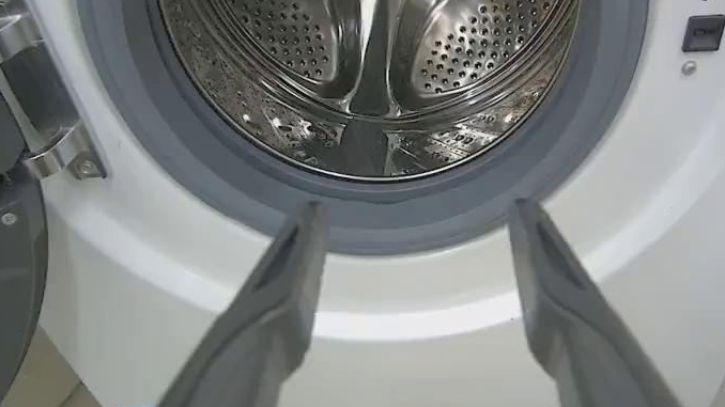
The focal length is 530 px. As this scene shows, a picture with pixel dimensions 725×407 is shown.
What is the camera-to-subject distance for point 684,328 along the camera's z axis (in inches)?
16.38

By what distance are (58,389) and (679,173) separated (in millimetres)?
811

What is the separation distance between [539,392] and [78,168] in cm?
43.1

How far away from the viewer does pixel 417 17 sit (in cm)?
68.0

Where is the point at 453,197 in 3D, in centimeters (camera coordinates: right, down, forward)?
(7.2, -0.5, 41.4)

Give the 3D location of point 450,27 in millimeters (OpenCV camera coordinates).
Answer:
(116, -236, 684)

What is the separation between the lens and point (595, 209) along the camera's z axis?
373 mm

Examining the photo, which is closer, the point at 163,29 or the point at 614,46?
the point at 614,46

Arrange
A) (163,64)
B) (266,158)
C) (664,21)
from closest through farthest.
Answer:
(664,21) → (163,64) → (266,158)

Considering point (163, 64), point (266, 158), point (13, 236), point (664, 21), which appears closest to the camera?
point (664, 21)

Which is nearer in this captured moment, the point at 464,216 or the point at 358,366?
the point at 464,216

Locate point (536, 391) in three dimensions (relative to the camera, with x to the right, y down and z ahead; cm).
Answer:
(16.4, 18.1, 48.8)

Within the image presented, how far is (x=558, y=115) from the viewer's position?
1.140ft

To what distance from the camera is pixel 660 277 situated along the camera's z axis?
1.251 feet

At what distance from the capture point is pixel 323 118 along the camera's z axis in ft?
2.486

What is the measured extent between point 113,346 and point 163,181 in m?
0.184

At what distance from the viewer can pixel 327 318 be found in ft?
1.504

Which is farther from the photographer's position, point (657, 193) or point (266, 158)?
point (266, 158)

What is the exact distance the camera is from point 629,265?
1.233 feet

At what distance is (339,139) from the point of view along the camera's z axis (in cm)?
72.8

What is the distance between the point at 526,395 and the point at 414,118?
41.5 centimetres

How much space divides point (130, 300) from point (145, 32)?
214 mm

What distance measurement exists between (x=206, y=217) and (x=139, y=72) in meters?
0.118
